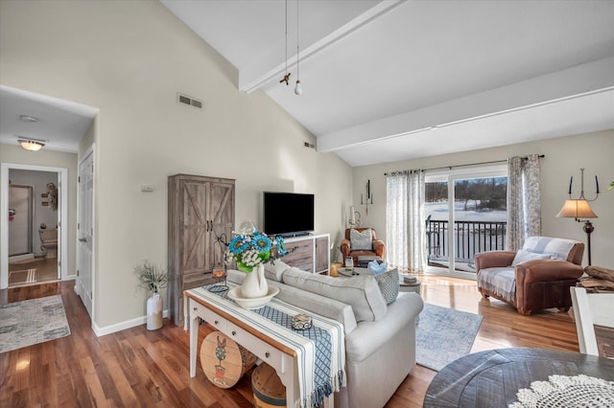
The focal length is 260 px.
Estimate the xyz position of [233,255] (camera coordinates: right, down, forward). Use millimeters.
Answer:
(-479, 335, 1713)

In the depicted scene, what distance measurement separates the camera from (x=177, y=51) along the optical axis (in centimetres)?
352

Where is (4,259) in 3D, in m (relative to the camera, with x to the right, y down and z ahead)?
(-5.06, 0.92, 4.38)

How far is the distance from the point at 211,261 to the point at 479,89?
167 inches

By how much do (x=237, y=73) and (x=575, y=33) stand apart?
161 inches

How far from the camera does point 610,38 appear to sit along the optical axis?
2551 millimetres

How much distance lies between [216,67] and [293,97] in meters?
1.33

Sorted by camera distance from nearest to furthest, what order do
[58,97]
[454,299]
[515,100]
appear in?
[58,97] → [515,100] → [454,299]

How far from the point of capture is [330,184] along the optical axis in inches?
242

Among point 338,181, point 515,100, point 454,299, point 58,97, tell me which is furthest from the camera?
point 338,181

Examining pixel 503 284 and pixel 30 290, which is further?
pixel 30 290

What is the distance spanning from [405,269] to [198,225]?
175 inches

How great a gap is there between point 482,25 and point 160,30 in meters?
3.74

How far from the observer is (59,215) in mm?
4848

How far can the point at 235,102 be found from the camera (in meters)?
4.20

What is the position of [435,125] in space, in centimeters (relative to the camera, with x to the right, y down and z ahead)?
(193, -118, 396)

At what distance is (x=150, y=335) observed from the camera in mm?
2928

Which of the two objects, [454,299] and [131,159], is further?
[454,299]

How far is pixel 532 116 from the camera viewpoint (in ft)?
12.5

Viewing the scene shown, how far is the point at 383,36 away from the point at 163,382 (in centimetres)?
407

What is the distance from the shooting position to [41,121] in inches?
131

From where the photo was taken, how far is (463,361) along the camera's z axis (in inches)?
41.7

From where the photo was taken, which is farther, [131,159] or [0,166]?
[0,166]
